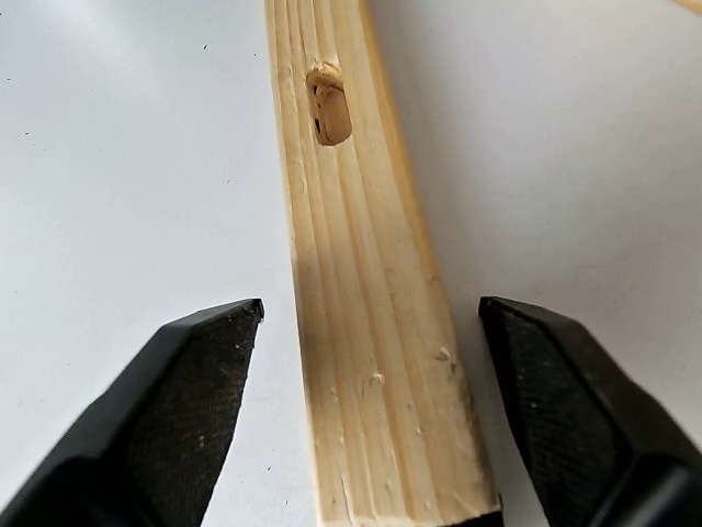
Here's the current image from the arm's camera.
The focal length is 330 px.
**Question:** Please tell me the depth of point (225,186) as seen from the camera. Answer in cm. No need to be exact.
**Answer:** approximately 13cm

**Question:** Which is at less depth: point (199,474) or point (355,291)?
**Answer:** point (199,474)

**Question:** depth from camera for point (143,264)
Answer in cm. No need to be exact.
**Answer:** approximately 13cm

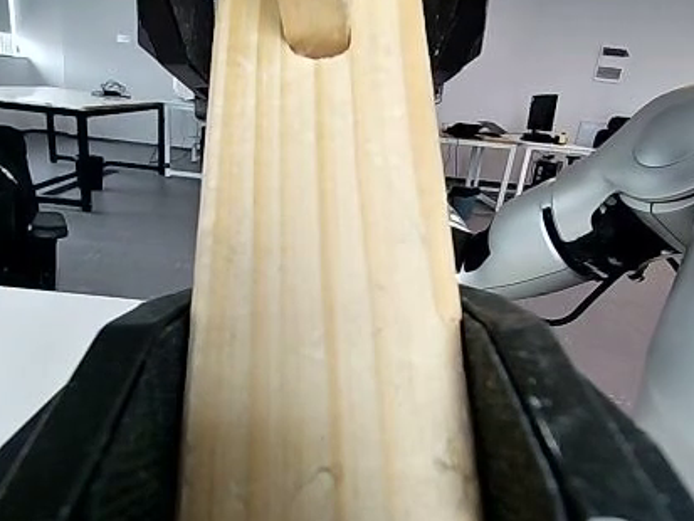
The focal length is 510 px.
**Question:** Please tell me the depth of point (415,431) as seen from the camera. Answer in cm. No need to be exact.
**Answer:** approximately 7cm

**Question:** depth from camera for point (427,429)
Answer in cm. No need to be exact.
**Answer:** approximately 7cm

